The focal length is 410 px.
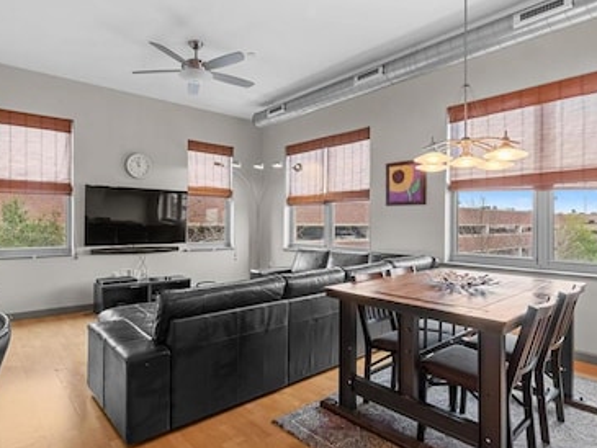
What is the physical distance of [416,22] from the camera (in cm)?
369

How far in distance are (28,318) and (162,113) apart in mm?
3282

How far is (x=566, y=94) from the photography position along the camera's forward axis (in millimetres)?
3716

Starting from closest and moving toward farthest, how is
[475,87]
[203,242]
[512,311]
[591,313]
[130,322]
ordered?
[512,311], [130,322], [591,313], [475,87], [203,242]

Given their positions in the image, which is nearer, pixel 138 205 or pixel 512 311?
pixel 512 311

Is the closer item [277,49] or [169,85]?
[277,49]

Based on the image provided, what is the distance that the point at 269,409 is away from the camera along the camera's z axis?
2.78m

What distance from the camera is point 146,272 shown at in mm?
5795

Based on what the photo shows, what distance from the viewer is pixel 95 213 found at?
5273 millimetres

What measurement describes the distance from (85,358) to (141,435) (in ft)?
5.38

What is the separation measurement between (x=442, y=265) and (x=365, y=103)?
2361 mm

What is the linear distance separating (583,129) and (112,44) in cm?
459

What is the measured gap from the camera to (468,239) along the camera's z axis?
4.61m

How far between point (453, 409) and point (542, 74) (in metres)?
3.12

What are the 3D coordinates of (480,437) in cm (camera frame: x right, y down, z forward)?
(86, 102, 208)

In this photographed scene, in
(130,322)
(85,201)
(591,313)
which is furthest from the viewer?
(85,201)

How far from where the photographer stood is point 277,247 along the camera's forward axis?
6988 mm

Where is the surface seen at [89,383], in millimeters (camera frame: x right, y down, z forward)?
(-1531, 1145, 2944)

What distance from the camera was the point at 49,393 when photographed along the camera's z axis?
2.91 metres

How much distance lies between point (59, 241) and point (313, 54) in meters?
3.99

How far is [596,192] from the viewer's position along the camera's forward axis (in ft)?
12.2

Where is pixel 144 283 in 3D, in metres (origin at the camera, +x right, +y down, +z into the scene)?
(-2.02, 0.76, 5.24)
